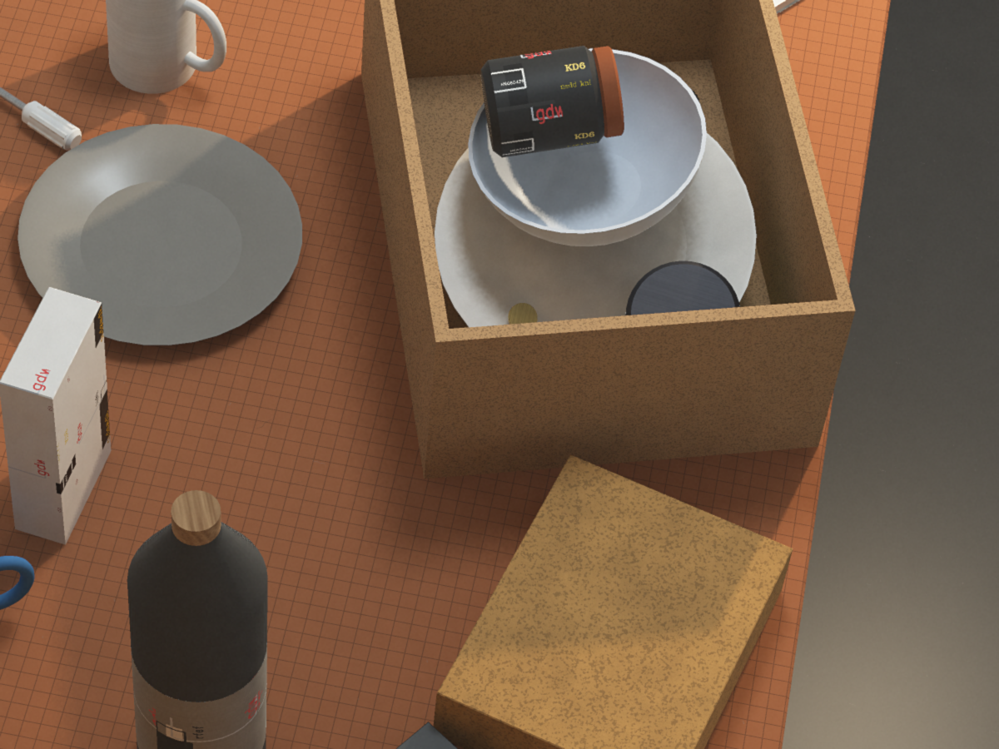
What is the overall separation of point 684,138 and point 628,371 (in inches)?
8.96

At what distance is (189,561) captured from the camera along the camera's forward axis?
1841 millimetres

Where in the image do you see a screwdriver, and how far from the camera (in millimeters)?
(46, 122), 2379 millimeters

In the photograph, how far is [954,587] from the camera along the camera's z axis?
3.242 metres

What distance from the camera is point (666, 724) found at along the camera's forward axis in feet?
6.735

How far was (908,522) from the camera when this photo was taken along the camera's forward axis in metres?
3.289

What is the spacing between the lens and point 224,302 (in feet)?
7.541

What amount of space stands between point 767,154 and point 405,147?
0.301 metres

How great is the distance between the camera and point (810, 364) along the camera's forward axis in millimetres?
2179

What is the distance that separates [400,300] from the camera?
2.298 m

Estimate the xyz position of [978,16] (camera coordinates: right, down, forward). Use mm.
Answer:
(595, -445, 3742)

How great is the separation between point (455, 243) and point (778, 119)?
0.262 metres

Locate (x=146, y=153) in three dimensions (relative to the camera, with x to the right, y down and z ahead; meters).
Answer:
(-0.279, -0.174, 2.378)

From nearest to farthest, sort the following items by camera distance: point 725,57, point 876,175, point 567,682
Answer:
point 567,682, point 725,57, point 876,175

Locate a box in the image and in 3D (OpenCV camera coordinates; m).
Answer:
[613,624], at (0.079, 0.174, 2.097)

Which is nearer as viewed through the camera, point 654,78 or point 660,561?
point 660,561

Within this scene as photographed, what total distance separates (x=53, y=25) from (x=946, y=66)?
60.16 inches

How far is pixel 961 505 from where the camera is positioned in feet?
10.848

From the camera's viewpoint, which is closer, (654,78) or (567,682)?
(567,682)
